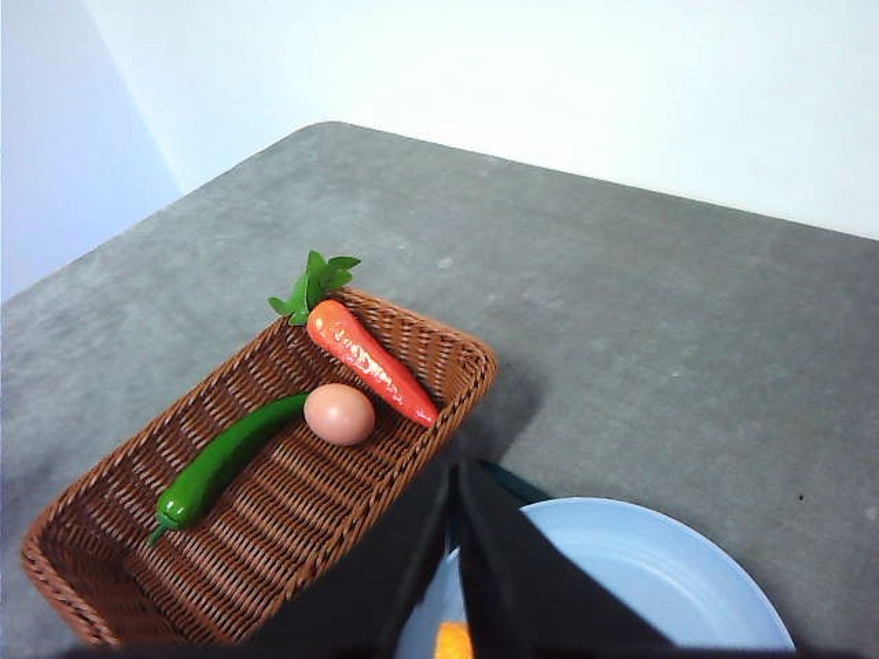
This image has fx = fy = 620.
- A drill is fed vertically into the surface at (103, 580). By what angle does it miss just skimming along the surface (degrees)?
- 21 deg.
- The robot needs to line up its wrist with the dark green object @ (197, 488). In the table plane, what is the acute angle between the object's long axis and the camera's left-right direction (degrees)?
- 57 deg.
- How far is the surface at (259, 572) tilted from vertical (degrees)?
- 88 deg.
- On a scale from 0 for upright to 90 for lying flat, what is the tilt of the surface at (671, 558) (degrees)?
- 52 deg.
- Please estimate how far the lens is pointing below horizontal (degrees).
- 41 deg.
